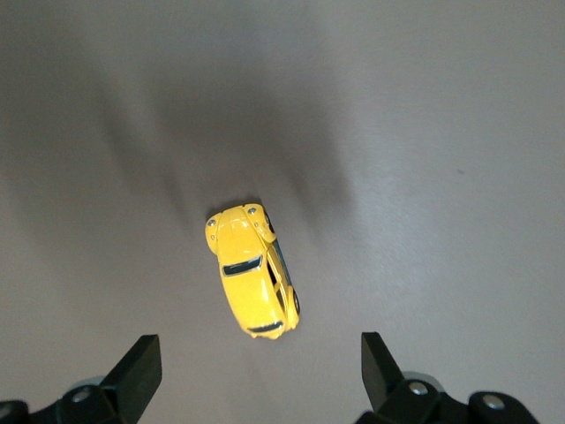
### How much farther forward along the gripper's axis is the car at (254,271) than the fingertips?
Around 6 cm forward.

